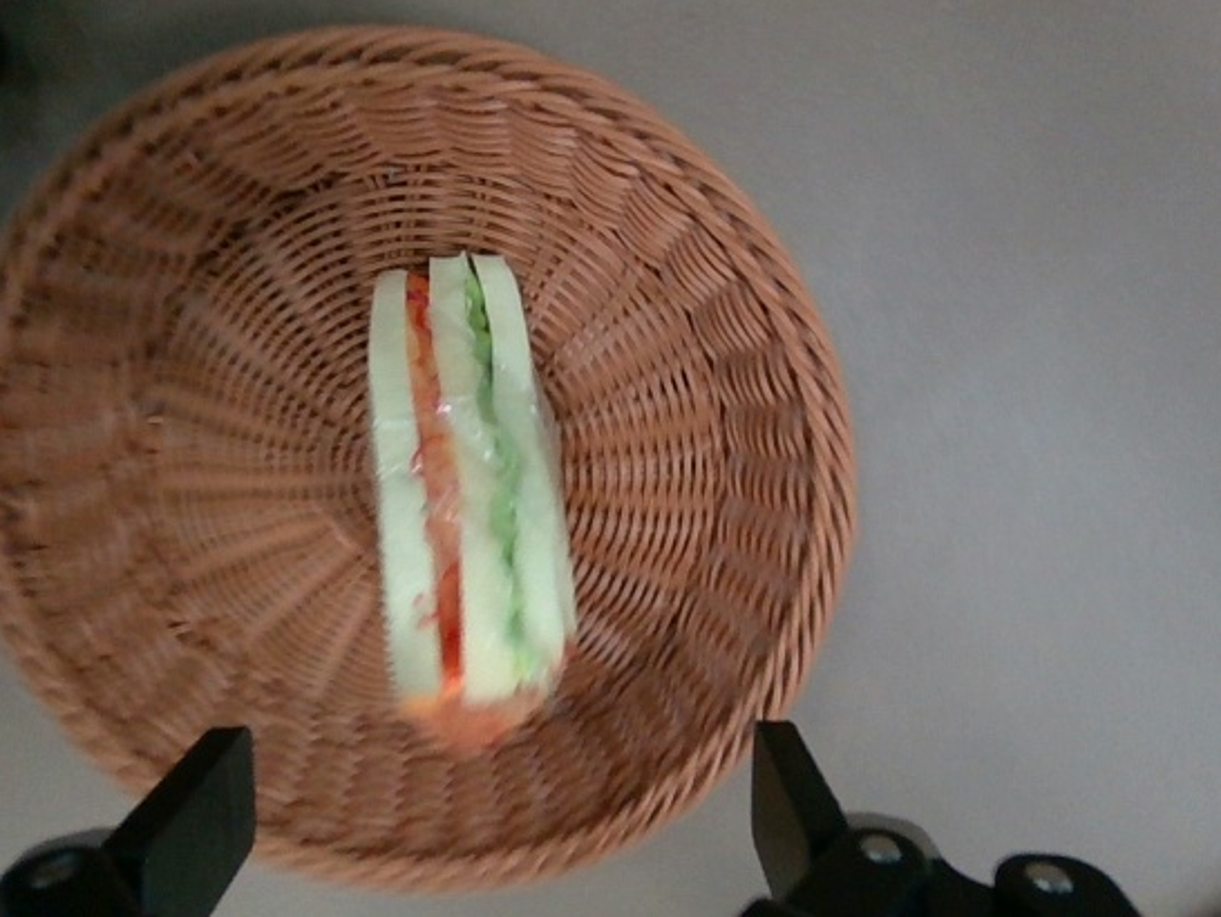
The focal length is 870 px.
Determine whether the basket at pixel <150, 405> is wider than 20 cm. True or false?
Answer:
True
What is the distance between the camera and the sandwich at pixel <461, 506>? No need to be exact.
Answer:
22 cm from the camera.
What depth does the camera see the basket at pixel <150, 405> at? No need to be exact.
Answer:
Around 30 cm.
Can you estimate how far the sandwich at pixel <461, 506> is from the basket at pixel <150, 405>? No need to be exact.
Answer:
Estimated: 14 cm.
